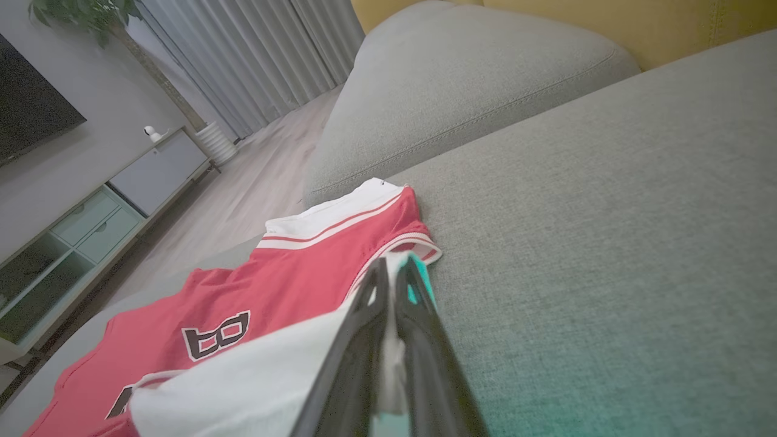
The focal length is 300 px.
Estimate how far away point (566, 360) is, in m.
0.113
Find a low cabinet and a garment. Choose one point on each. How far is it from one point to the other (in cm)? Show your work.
Low cabinet: at (91, 212), depth ≈ 172.3 cm
Garment: at (267, 267), depth ≈ 25.0 cm
Offset in the image plane ≈ 168.5 cm
Depth offset = 172.3 - 25.0 = 147.3 cm
Total distance = sqrt(offset in the image plane^2 + depth offset^2) = sqrt(168.5^2 + 147.3^2) = 223.8 cm
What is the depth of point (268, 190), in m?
1.740
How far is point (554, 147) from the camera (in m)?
0.216
